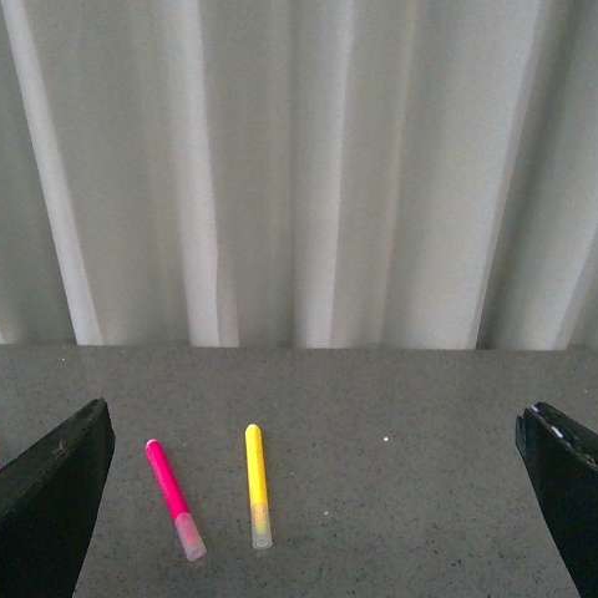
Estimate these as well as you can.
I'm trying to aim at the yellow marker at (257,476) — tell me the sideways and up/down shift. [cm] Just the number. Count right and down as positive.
[-1.7, 28.0]
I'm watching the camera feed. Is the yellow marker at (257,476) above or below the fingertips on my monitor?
below
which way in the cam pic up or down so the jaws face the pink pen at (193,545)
down
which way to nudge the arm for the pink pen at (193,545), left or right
left
